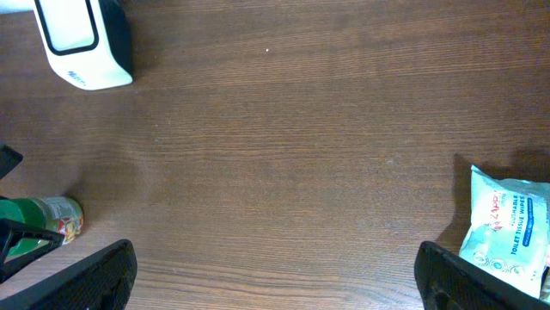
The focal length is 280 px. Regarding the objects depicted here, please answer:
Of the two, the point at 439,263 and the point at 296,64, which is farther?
the point at 296,64

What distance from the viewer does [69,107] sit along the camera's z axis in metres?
0.422

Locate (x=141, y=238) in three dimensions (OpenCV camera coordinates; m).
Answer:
(-0.179, 0.114, 0.378)

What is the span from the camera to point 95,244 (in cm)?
38.7

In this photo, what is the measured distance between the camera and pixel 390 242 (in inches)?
12.99

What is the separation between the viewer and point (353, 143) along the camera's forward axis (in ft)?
1.151

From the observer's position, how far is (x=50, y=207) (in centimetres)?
34.4

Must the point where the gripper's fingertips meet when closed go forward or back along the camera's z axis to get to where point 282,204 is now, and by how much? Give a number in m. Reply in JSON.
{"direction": "forward", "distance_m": 0.260}

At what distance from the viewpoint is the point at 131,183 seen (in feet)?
1.281

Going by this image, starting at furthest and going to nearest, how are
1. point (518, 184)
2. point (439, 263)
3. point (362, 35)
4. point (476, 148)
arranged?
point (362, 35) → point (476, 148) → point (518, 184) → point (439, 263)

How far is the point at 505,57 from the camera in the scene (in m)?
0.336

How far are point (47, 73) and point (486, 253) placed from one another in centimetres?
64.0

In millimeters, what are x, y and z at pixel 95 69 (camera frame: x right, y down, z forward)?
(-234, -112, 365)

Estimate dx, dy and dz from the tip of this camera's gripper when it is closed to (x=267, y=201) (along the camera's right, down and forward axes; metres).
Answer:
(-0.006, 0.026, 0.263)

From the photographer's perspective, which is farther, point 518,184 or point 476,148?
point 476,148

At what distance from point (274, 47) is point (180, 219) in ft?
0.869

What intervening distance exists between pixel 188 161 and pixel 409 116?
0.959 feet

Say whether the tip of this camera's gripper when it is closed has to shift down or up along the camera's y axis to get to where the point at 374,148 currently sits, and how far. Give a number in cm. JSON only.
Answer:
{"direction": "up", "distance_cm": 4.2}

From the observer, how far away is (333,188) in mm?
348

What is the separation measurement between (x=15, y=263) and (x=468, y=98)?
0.531 metres

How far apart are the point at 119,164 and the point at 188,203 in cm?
12.0

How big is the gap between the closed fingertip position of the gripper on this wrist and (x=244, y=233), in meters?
0.273

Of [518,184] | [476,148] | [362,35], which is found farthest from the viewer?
[362,35]

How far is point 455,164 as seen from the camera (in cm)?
33.0

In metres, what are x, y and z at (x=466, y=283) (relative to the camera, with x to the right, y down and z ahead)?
(0.049, 0.033, 0.070)

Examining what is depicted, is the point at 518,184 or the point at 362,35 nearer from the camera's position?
the point at 518,184

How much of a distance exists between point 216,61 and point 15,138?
0.338 meters
